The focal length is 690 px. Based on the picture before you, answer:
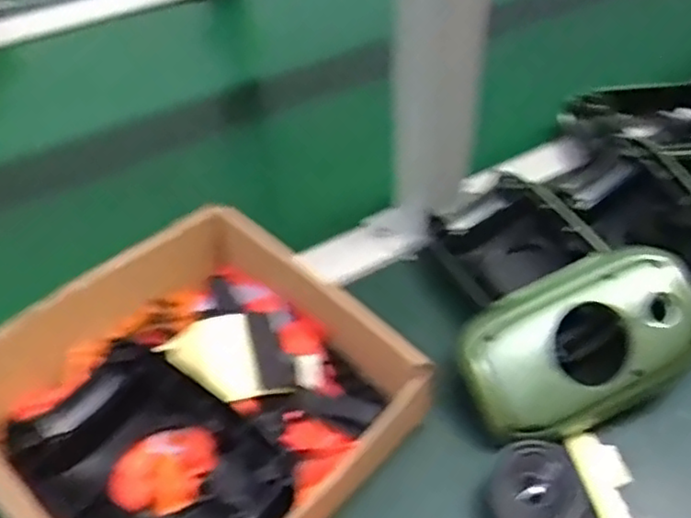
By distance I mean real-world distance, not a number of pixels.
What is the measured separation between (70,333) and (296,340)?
138mm

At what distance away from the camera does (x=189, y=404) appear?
0.417m

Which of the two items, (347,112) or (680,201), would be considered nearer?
(680,201)

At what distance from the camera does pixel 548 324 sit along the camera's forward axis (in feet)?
1.380

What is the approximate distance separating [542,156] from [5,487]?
1.546ft

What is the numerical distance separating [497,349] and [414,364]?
0.058 metres

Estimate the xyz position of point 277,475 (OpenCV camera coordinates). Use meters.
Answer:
(-0.036, 0.117, 0.382)

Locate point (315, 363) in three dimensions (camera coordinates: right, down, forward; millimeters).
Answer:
(-18, 68, 460)

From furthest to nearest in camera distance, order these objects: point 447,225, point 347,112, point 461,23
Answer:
point 347,112
point 447,225
point 461,23

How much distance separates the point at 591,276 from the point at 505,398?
9.4 centimetres

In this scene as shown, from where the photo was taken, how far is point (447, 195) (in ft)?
1.718

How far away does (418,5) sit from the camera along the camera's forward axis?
41.9 cm

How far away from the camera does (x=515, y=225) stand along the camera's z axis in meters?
0.500

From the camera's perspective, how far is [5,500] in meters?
0.373

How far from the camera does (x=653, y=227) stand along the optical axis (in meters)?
0.500

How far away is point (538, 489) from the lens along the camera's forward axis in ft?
1.313

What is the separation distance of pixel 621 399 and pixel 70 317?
13.76 inches

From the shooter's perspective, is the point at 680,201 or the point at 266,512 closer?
the point at 266,512

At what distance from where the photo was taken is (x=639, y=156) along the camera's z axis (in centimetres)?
50.5

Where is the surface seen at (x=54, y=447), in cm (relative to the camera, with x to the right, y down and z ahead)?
(-16.2, 10.7, 42.1)

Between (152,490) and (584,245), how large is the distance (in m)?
0.319

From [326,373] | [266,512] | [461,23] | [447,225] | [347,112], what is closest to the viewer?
[266,512]
